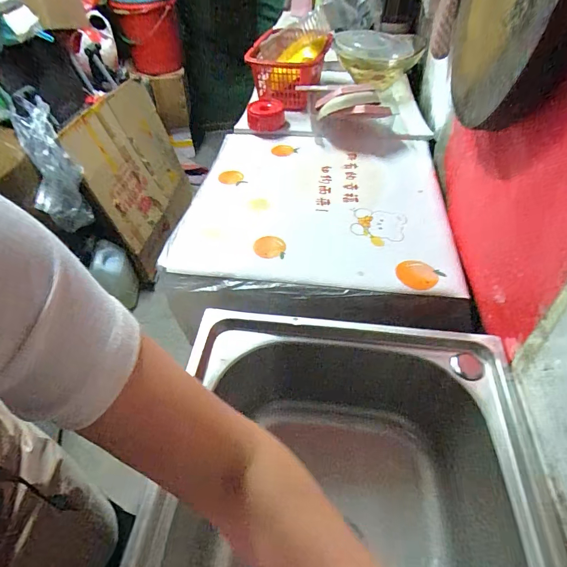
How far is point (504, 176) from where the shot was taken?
508 mm

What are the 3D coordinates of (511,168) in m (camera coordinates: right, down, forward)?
(0.294, -0.148, 0.487)

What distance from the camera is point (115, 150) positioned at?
1.528 m

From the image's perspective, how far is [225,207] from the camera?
732mm

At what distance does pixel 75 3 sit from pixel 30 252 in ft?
5.581

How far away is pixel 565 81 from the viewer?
40.2 cm

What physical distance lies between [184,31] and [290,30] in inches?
40.67

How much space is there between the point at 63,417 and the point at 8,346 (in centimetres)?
5.0

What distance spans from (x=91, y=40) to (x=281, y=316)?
1.549 metres

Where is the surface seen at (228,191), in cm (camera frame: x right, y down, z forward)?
(-11.3, -18.9, 77.5)

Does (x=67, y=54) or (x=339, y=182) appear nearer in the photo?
(x=339, y=182)

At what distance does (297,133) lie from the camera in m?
0.918

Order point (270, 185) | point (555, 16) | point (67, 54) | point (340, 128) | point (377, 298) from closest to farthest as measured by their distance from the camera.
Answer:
point (555, 16)
point (377, 298)
point (270, 185)
point (340, 128)
point (67, 54)

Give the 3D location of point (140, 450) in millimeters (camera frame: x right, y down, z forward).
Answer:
(-96, 112, 253)

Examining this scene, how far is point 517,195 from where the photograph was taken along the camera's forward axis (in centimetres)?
47.3

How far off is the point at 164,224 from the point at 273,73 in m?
0.922

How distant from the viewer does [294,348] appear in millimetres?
525

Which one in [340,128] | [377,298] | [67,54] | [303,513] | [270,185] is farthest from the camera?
[67,54]

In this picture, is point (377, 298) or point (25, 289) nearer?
point (25, 289)

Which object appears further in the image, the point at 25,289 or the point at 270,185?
the point at 270,185

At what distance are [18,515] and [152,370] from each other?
1.099ft

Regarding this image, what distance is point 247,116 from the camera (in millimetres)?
943

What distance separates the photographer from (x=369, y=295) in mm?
584
